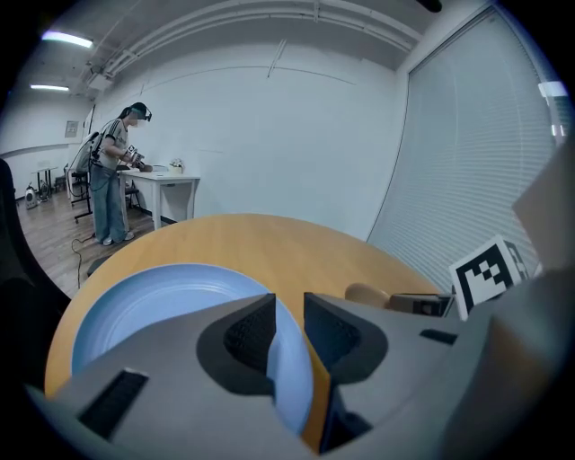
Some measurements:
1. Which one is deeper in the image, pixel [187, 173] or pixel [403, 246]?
Pixel [187, 173].
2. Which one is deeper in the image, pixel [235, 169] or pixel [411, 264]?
Pixel [235, 169].
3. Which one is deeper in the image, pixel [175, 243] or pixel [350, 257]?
Pixel [350, 257].
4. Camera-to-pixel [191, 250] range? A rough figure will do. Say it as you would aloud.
Twenty-six centimetres.
